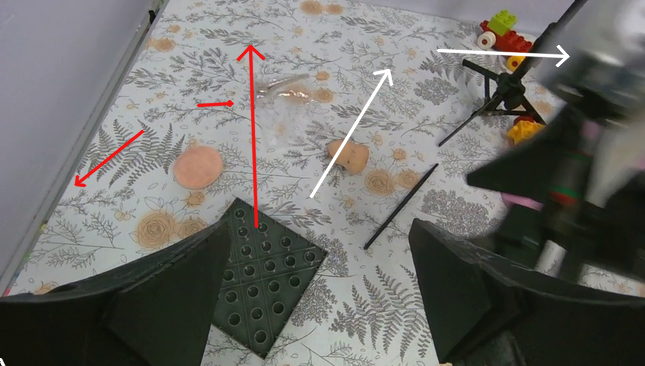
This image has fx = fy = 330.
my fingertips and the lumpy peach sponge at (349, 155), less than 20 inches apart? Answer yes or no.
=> yes
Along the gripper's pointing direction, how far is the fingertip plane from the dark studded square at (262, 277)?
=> 2.8 inches
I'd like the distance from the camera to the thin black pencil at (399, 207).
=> 16.4 inches
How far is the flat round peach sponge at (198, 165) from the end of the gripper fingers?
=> 11.9 inches
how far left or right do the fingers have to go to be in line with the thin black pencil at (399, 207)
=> right by 3.9 inches
